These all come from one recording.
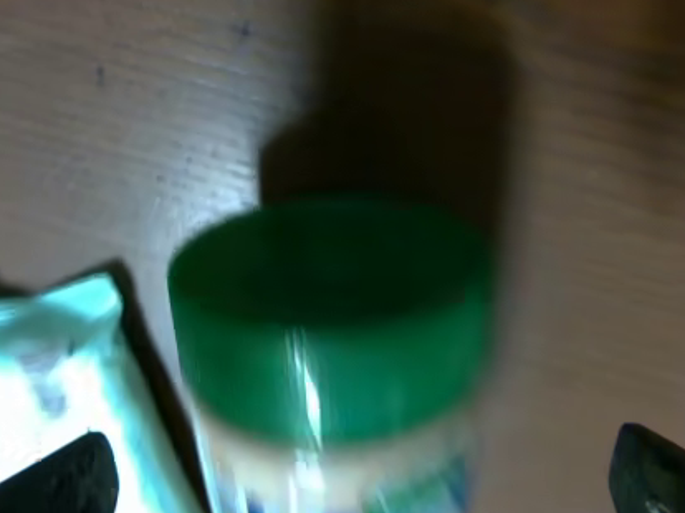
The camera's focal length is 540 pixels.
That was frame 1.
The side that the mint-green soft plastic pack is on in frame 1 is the left.
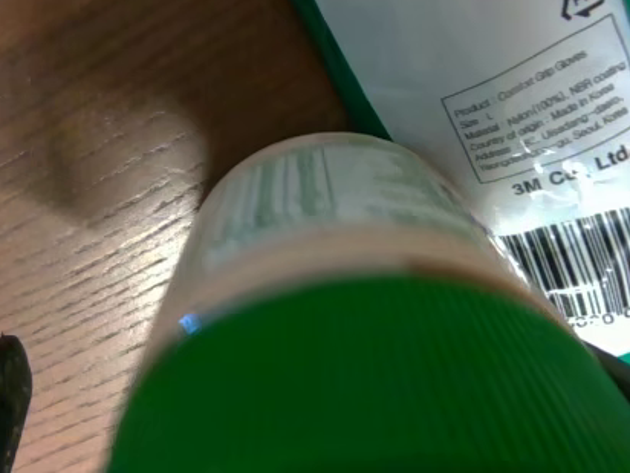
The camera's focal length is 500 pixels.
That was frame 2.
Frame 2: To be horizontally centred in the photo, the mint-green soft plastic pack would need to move left.
